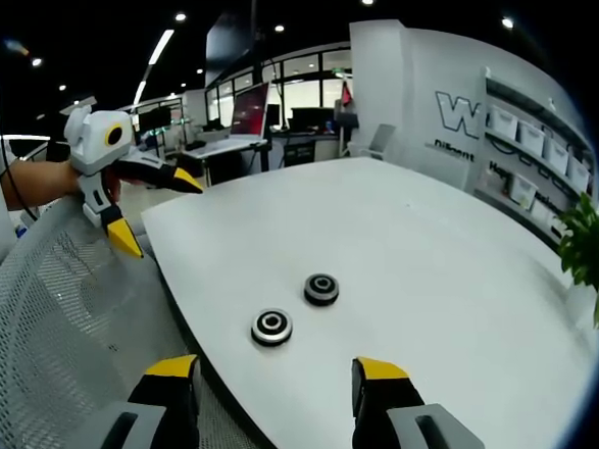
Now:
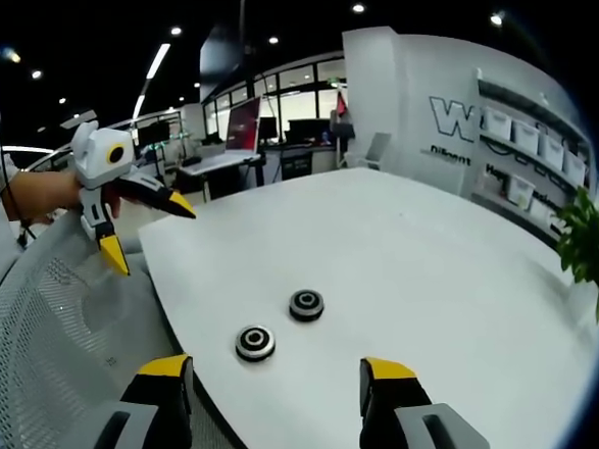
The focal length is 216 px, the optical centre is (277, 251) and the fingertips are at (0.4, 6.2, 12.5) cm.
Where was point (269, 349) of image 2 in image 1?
[286, 333]
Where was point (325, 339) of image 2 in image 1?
[340, 324]
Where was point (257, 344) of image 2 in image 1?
[274, 328]
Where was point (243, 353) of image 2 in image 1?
[259, 337]
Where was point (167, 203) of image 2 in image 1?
[171, 180]
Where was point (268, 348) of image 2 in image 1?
[286, 332]
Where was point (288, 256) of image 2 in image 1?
[298, 241]
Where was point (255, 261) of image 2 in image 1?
[265, 245]
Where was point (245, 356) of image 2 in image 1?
[261, 340]
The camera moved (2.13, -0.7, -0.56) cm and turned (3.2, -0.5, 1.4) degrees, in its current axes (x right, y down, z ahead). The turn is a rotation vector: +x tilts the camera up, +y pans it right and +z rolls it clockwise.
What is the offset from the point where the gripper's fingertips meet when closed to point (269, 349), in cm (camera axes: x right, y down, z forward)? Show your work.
Same point in image 1: (286, 333)
Lens distortion: too large to triangulate
Depth ≈ 20.4 cm
Right of the camera ≈ -0.8 cm
Down from the camera ≈ 9.9 cm
From the fingertips = (right, down, depth) − fingertips = (-0.8, 9.9, 20.4) − (0.4, 6.2, 12.5) = (-1.2, 3.7, 7.9) cm
Between the fingers? no
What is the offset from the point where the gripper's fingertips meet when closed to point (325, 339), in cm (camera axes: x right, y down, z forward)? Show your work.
Same point in image 1: (340, 324)
Lens distortion: too large to triangulate
Depth ≈ 23.0 cm
Right of the camera ≈ 5.5 cm
Down from the camera ≈ 10.1 cm
From the fingertips = (right, down, depth) − fingertips = (5.5, 10.1, 23.0) − (0.4, 6.2, 12.5) = (5.1, 3.9, 10.5) cm
Between the fingers? no
